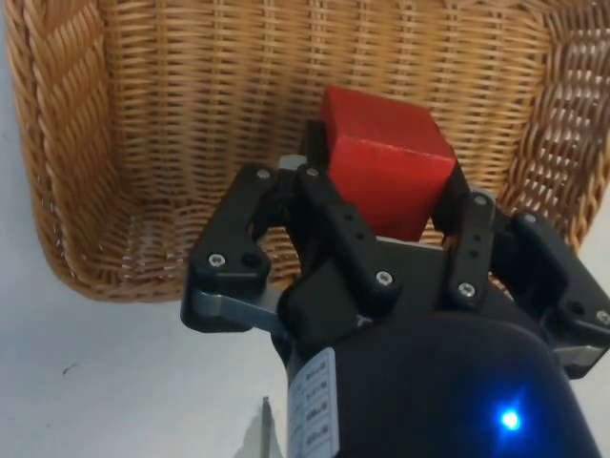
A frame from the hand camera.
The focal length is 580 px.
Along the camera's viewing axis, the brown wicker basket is 31 centimetres out.
